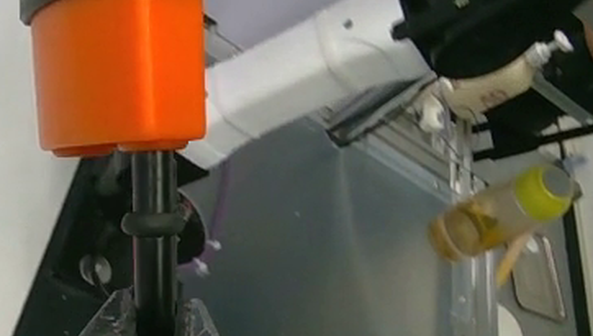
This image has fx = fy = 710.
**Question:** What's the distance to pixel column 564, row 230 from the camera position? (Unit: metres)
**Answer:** about 2.858m

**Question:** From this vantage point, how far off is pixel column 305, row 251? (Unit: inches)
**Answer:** about 31.9in

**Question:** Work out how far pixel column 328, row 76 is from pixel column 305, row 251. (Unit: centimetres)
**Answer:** about 33.8cm

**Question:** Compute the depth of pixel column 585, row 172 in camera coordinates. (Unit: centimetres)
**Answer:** about 291.7cm

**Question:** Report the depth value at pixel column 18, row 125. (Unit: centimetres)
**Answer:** about 64.5cm

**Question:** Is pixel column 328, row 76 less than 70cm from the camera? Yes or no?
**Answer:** yes

